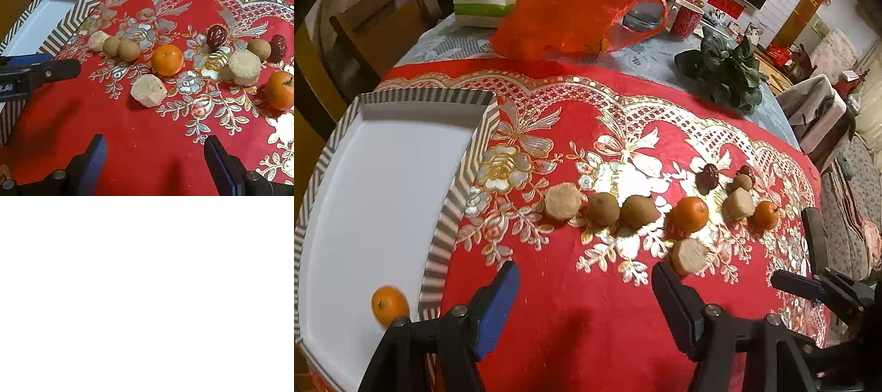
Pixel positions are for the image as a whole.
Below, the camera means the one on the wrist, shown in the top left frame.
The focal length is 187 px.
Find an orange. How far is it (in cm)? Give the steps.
Pixel: (168, 59)
Edges: (151, 60), (184, 60)
Apparent size = 184 − 151 = 33 px
Actual size ≈ 3.3 cm
Distance from the camera = focal length × actual size / apparent size = 187 × 3.3 / 33 = 18.7 cm
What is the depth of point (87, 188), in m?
0.078
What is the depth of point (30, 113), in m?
0.248
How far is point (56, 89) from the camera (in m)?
0.247
